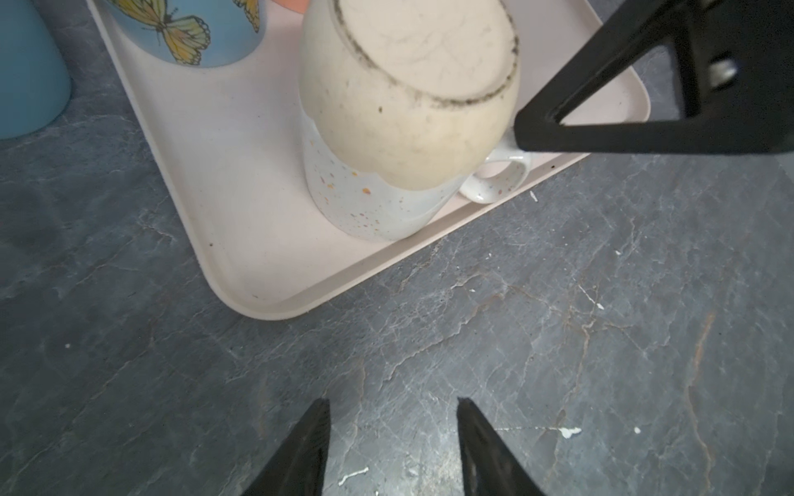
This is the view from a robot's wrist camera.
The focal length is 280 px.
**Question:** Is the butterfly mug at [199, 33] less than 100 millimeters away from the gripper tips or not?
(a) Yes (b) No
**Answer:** b

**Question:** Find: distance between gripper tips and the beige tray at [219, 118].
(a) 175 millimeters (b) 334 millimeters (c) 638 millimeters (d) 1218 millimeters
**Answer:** a

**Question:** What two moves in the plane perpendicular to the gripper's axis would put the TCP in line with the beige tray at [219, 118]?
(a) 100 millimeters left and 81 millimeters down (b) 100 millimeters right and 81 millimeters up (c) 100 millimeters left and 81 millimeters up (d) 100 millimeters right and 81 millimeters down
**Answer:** c

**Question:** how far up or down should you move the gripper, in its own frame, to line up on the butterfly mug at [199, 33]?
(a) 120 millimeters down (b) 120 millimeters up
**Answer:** b

